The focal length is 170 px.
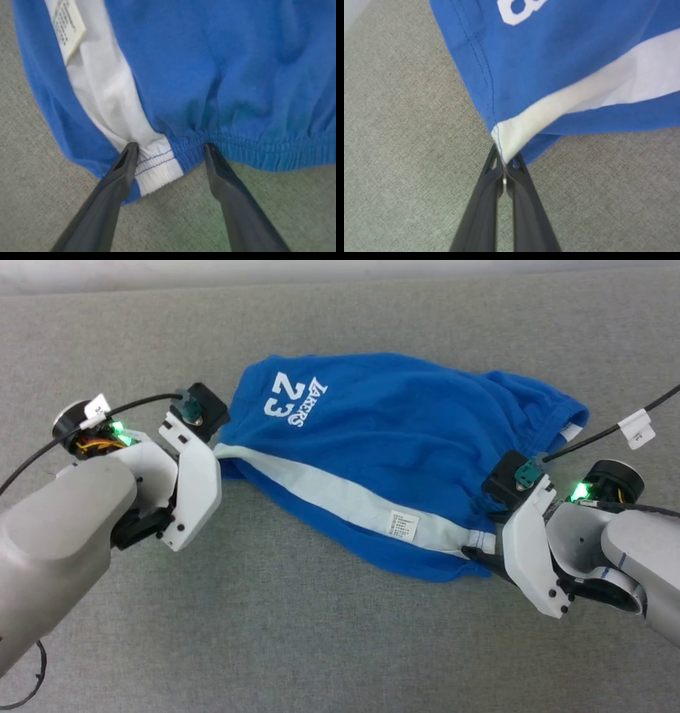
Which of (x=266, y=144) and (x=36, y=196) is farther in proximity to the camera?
(x=36, y=196)

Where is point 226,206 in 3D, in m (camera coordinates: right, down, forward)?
(0.024, 0.033, 0.070)

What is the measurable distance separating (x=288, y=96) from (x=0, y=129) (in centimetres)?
17.1

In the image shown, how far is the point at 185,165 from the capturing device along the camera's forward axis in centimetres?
9.5

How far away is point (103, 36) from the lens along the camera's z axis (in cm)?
8.5

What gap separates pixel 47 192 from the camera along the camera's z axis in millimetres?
108

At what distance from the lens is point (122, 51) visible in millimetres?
88

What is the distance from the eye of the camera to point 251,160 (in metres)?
0.091

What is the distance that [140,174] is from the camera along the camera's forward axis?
3.86 inches

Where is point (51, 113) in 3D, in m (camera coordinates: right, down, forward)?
(-0.066, -0.007, 0.098)

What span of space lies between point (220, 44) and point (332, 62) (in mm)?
54

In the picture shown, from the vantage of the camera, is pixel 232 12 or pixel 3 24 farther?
pixel 3 24

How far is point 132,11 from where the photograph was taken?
8.4cm

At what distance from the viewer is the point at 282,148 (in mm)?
87

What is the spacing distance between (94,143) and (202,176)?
6.4 cm

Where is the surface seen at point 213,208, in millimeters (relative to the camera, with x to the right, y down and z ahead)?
(26, 46, 96)

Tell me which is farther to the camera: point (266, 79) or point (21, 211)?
point (21, 211)

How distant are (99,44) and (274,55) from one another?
0.285 feet

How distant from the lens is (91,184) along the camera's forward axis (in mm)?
103

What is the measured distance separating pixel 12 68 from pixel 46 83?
3.5cm

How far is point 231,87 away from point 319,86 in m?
0.043
